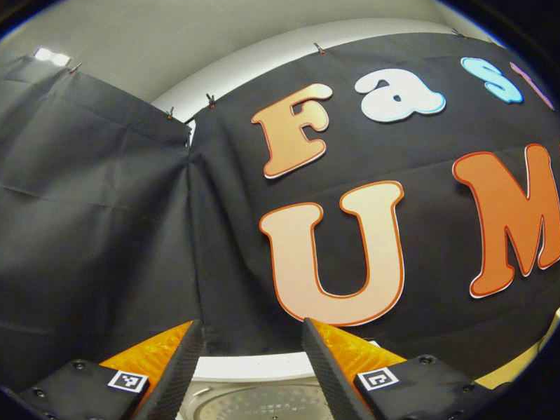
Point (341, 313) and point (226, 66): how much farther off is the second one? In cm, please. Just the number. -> 95.8
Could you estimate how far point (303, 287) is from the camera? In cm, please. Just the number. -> 46.4
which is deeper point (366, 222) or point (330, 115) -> point (330, 115)
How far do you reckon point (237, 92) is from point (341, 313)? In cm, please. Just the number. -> 97.3
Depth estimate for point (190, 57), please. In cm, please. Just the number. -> 140.3
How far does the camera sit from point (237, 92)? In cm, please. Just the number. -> 84.1
